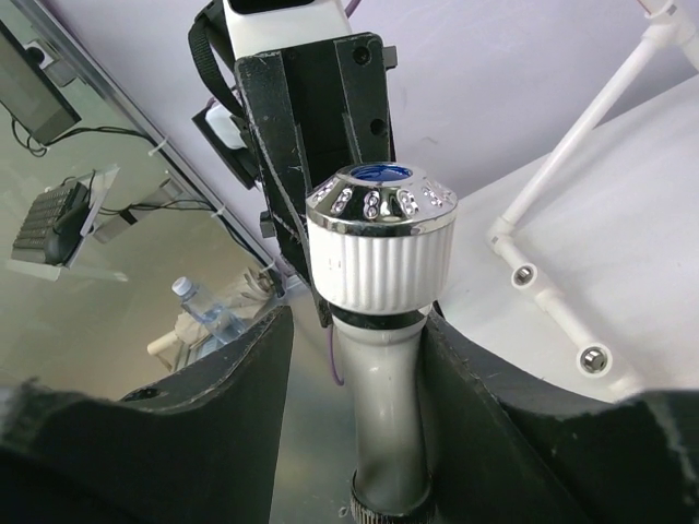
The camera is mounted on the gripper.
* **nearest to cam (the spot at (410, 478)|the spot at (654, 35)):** The spot at (410, 478).
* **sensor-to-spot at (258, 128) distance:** 195mm.
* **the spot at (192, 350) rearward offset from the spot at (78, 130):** 228mm.
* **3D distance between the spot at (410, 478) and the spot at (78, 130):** 850mm.
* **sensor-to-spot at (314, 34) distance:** 209mm.
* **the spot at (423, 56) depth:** 712mm.
